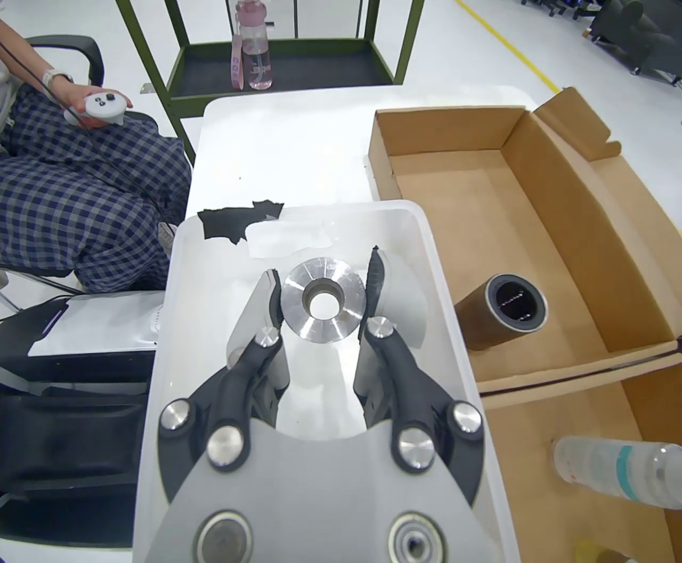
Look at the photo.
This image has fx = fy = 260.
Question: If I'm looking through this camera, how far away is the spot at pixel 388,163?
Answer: 10.8 in.

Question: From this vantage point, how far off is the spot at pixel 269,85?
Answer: 30.6 in.

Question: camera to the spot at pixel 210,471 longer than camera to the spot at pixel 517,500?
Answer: No.

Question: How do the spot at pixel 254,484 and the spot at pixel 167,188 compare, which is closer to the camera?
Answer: The spot at pixel 254,484.

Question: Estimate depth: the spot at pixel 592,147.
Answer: 14.5 in.

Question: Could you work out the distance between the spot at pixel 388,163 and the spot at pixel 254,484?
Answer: 11.3 in.

